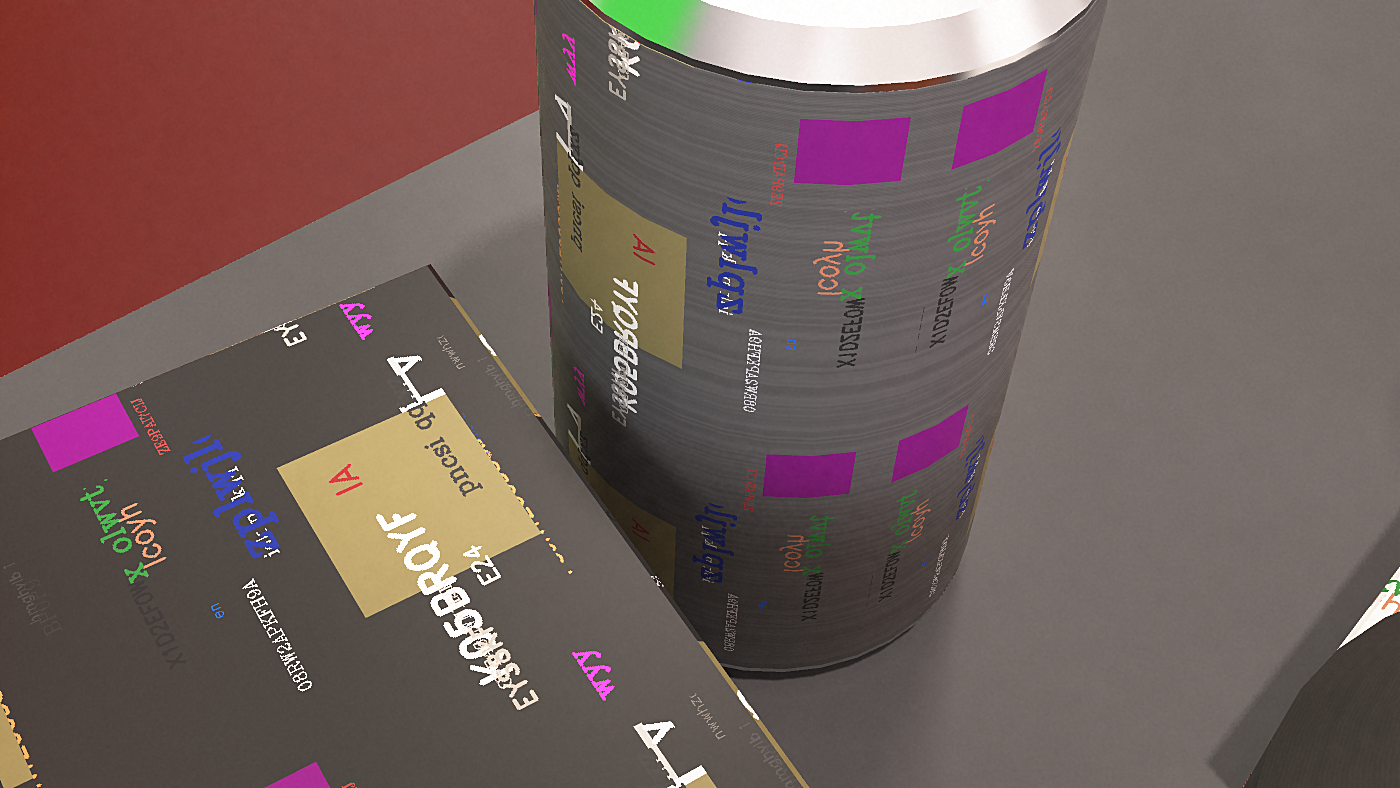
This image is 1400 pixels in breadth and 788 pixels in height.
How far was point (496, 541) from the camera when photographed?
19.2cm

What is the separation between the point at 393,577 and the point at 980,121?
0.078m

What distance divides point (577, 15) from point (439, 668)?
0.070 meters

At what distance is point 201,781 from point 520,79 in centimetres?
117.0

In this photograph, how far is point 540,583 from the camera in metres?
0.189

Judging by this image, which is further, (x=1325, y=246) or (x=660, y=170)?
(x=1325, y=246)

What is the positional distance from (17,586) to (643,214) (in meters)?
0.078

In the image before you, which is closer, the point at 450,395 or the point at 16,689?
the point at 16,689

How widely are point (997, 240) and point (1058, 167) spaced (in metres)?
0.013

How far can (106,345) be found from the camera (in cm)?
30.8

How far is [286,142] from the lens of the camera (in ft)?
4.131

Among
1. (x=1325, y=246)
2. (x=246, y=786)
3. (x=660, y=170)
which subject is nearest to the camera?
(x=246, y=786)

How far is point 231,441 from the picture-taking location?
20.0 centimetres

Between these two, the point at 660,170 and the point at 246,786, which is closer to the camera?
the point at 246,786

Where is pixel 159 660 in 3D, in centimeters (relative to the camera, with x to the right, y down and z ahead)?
(-5.5, 2.7, 18.2)

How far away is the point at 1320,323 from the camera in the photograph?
1.050ft

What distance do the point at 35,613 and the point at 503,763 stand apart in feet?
0.171

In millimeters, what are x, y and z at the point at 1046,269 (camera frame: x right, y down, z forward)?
(63, -23, 326)

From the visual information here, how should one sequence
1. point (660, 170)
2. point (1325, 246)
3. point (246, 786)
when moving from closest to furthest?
point (246, 786) → point (660, 170) → point (1325, 246)

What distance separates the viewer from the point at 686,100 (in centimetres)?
18.5

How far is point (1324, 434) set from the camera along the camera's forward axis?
0.997ft

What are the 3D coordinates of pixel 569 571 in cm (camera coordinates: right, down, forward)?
(-1.4, 1.9, 19.0)

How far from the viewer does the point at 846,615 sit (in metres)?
0.257
